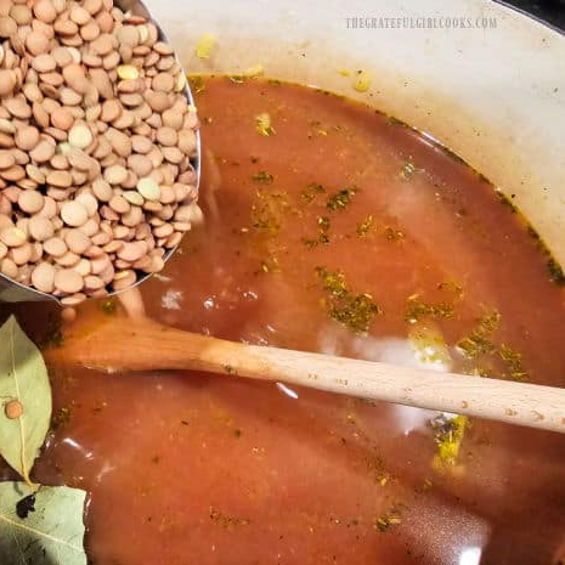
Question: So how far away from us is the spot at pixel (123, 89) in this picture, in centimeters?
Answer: 37.4 centimeters

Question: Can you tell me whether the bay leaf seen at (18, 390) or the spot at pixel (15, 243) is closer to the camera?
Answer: the spot at pixel (15, 243)

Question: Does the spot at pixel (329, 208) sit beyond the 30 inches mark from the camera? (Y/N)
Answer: N

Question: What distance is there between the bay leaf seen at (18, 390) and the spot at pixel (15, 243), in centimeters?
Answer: 7.8 centimeters

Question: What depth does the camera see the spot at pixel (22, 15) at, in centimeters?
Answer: 36.5 centimeters

